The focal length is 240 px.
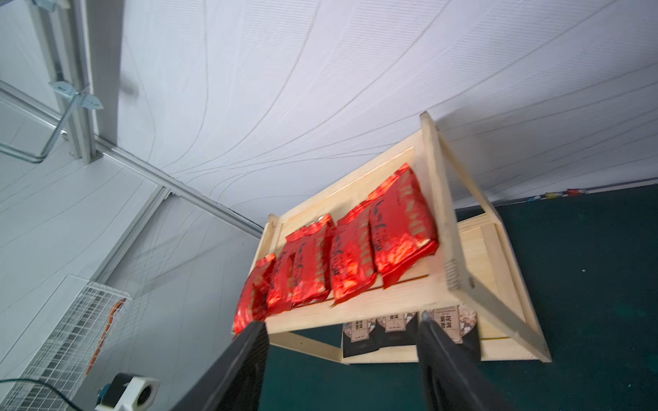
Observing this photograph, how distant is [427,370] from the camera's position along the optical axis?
87mm

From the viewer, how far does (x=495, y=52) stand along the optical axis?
0.782ft

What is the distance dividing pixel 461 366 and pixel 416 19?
0.278 metres

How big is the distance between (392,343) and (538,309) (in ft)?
0.643

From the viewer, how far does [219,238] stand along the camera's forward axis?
0.828 meters

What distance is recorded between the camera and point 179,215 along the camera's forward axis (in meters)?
0.773

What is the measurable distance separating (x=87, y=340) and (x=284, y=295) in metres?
0.639

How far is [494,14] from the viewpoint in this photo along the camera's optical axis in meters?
0.216

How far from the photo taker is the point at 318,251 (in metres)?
0.257

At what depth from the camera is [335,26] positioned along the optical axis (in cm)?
26.0

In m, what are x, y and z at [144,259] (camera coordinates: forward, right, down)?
(0.702, -0.521, 0.143)

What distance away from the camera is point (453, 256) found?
0.524 feet

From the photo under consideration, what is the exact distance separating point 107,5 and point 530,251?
63.5 centimetres

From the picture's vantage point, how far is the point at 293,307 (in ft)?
0.901

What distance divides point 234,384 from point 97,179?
0.842m

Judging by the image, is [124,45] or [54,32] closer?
[54,32]

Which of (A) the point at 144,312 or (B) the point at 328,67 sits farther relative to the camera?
(A) the point at 144,312

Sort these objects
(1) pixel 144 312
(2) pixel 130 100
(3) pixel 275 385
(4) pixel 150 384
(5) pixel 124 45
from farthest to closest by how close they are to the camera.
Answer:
(1) pixel 144 312 → (3) pixel 275 385 → (2) pixel 130 100 → (5) pixel 124 45 → (4) pixel 150 384

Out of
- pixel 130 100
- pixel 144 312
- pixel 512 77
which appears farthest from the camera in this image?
pixel 144 312

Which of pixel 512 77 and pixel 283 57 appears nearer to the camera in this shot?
pixel 512 77

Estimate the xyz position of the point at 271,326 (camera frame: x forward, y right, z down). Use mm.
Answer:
(294, -68, 134)

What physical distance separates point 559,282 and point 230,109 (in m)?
0.525

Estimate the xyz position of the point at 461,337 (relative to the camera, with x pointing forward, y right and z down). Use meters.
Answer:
(0.316, 0.174, 0.161)
